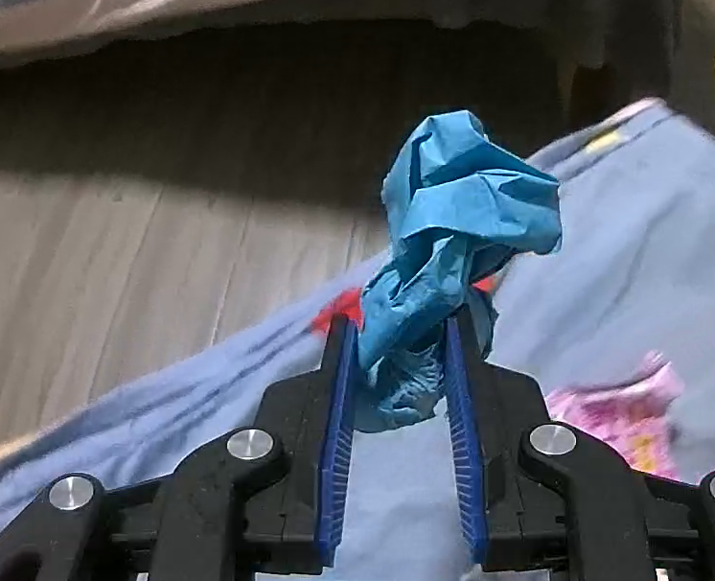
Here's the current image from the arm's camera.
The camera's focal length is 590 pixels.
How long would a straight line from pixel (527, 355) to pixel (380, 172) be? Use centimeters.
around 41.0 centimetres

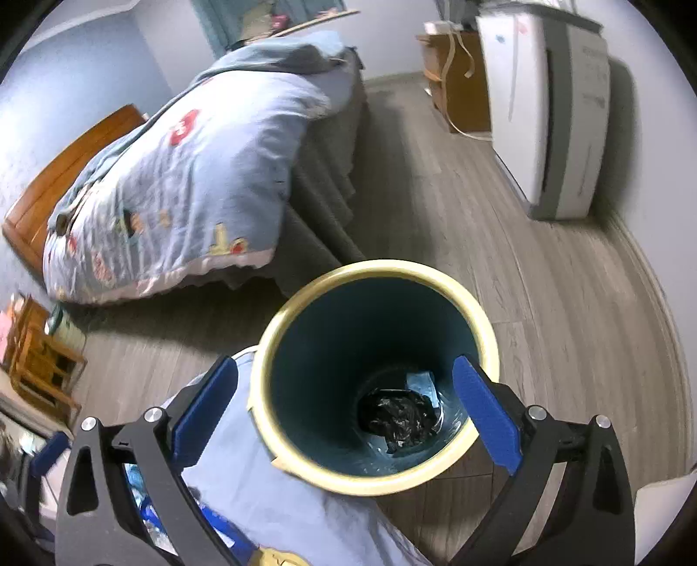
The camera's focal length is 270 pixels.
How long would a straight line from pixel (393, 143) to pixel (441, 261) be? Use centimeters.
around 75.8 centimetres

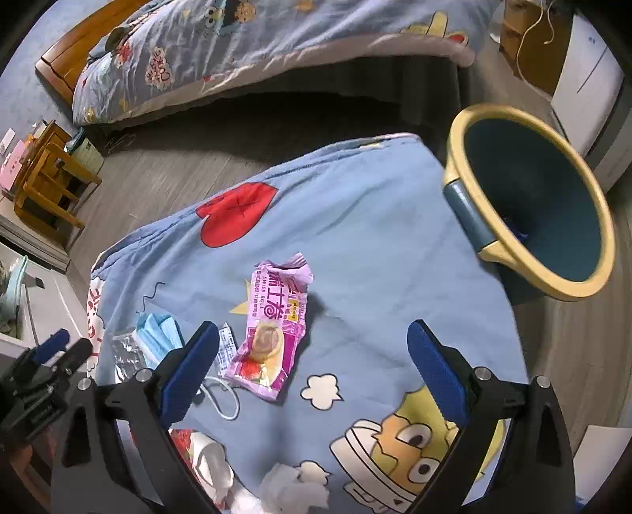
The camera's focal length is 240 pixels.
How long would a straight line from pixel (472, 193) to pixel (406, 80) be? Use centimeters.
around 30.0 centimetres

